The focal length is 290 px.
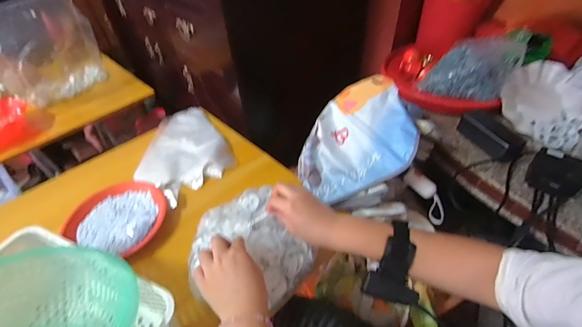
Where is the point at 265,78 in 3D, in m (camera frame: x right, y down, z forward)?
(-0.100, -0.338, 1.159)

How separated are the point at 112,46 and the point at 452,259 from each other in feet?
6.583

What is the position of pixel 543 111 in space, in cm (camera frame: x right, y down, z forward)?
(61.7, -12.6, 71.5)

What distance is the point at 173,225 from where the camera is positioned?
60.1 cm

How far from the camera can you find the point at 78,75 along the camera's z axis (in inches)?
45.93

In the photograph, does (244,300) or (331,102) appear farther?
(331,102)

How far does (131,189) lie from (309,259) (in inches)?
17.06

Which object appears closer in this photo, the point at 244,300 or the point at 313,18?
the point at 244,300

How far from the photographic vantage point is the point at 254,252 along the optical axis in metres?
0.460

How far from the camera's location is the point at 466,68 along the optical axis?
72.4cm

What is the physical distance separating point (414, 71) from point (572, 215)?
527mm

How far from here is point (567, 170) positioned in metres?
0.565

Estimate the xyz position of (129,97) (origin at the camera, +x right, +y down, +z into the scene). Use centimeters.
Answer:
(-62.2, -25.3, 112.8)

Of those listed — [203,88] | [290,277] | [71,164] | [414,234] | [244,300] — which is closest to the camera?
[244,300]

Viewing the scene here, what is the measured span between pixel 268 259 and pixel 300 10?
860mm

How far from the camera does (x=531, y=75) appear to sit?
729mm

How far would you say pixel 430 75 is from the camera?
0.753 m

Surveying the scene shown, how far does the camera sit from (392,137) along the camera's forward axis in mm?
539

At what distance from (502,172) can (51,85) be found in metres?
1.481

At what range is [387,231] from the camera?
40.3 centimetres

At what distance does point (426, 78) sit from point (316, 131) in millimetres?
368

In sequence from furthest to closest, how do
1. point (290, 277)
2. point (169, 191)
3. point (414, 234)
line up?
point (169, 191) > point (290, 277) > point (414, 234)

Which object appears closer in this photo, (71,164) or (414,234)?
(414,234)
